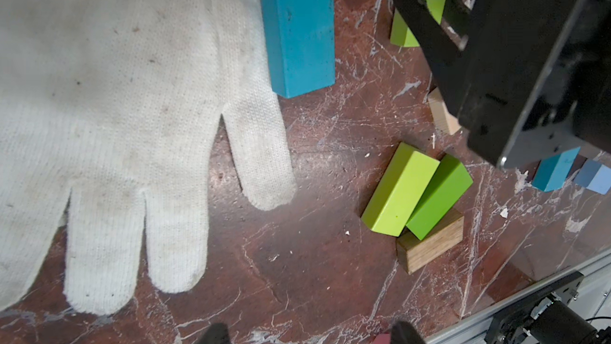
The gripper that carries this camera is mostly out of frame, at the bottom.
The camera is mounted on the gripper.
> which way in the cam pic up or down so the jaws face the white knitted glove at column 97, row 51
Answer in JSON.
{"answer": "up"}
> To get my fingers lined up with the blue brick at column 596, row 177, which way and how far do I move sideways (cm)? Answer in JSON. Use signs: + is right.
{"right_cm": 31.7}
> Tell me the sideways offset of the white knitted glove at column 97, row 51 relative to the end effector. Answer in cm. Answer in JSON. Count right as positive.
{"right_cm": -7.9}
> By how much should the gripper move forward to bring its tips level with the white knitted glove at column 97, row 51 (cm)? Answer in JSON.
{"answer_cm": 6.0}
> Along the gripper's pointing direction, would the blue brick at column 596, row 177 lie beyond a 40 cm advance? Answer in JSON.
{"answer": false}
